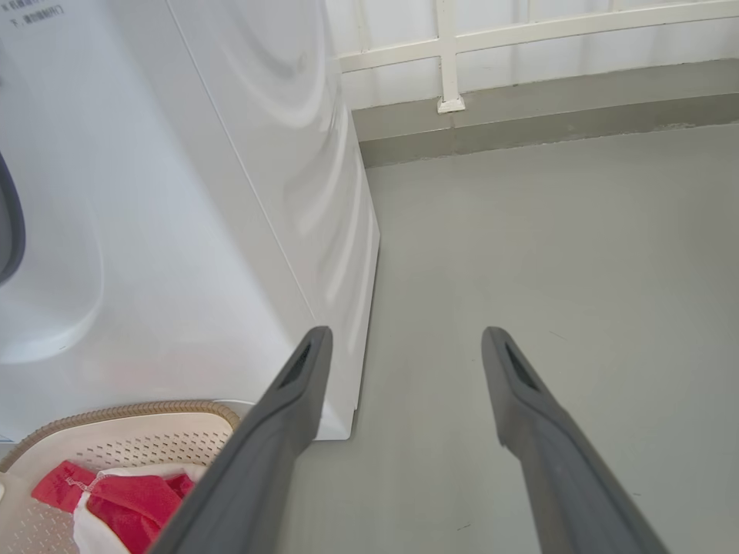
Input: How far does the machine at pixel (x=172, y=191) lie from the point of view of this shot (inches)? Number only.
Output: 9.1
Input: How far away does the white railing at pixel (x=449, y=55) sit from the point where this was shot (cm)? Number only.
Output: 89.3
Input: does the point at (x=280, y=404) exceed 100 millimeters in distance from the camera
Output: No.
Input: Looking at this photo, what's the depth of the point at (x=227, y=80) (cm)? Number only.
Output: 25.5
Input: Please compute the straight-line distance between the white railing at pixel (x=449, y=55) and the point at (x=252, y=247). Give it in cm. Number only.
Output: 85.3
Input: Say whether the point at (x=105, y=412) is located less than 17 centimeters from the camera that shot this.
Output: No.
